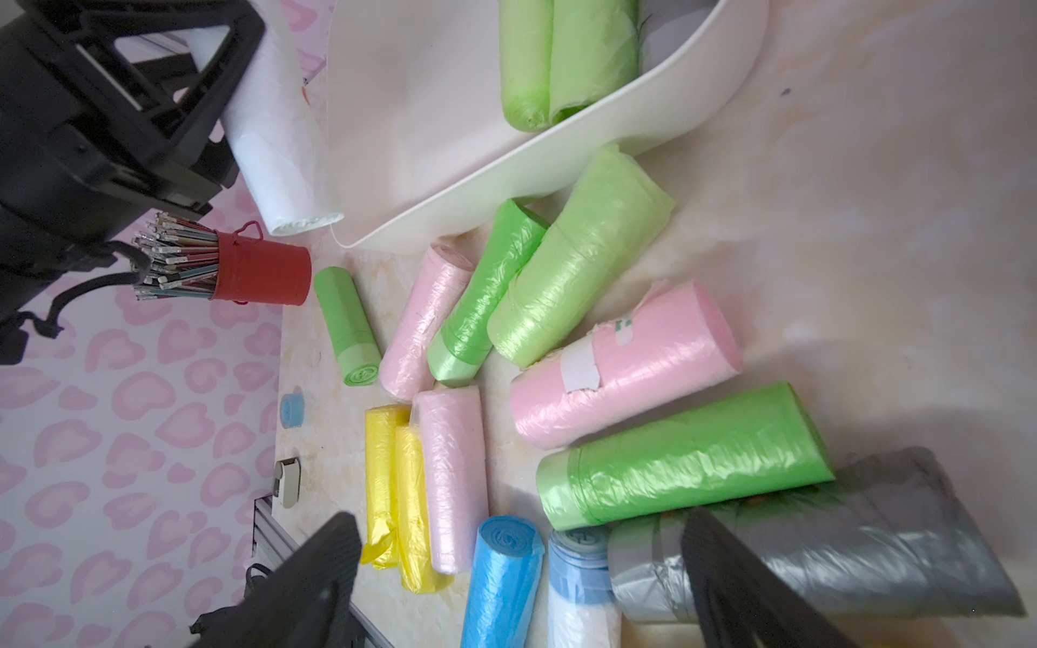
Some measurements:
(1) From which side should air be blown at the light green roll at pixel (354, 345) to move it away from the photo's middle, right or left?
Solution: right
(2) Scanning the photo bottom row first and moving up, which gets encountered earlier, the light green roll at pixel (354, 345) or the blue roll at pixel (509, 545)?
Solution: the blue roll
